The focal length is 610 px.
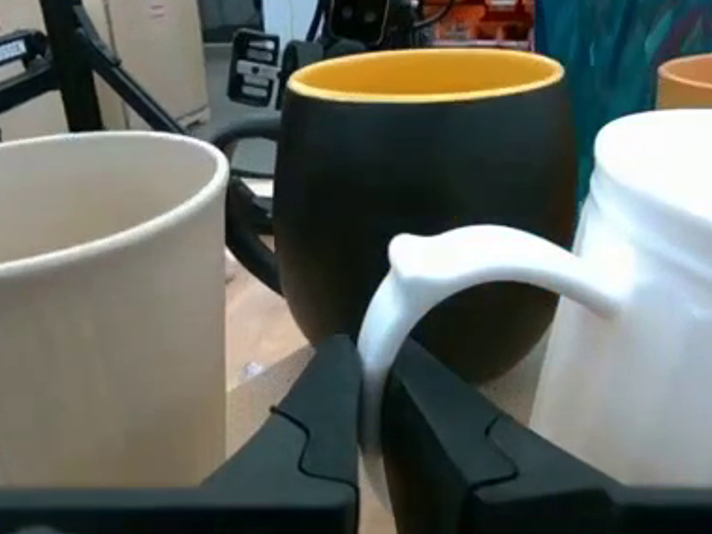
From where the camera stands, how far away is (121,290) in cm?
9.3

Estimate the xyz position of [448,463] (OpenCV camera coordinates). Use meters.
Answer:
(0.009, 0.021, 0.065)

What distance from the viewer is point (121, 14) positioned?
3.54 meters

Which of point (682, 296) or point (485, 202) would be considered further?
point (485, 202)

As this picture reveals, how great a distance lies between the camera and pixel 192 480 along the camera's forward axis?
12.7 cm

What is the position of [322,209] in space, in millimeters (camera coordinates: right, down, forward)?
(-10, -16, 175)

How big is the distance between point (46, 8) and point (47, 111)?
2.89m

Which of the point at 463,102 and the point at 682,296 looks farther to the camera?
the point at 463,102

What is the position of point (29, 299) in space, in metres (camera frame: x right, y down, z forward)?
(-0.048, 0.005, 0.085)

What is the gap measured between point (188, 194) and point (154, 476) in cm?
6.2

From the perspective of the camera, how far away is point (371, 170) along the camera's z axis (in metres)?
0.16

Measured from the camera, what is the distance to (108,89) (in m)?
0.72

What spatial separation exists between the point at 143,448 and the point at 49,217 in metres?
0.07

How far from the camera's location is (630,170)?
0.10m

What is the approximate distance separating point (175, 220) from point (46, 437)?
0.04 metres

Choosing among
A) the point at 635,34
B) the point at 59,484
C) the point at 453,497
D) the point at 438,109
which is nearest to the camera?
the point at 453,497

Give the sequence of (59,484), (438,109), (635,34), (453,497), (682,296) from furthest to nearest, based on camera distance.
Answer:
1. (635,34)
2. (438,109)
3. (59,484)
4. (682,296)
5. (453,497)

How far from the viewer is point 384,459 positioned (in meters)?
0.09

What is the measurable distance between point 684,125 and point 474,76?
108 millimetres

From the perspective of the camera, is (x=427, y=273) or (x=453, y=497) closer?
(x=453, y=497)

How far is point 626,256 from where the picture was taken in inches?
3.64

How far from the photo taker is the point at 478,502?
2.27 inches

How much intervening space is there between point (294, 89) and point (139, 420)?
4.47 inches
